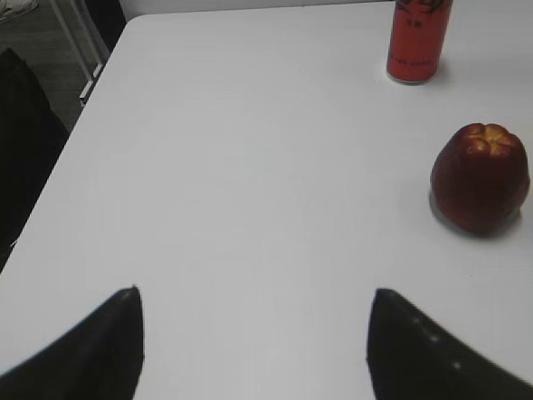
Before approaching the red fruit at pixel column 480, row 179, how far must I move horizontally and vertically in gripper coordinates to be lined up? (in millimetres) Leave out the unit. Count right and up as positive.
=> [168, -25]
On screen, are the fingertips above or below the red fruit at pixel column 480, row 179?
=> below
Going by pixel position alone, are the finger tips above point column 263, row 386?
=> yes
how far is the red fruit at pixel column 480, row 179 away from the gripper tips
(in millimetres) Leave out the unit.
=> 270
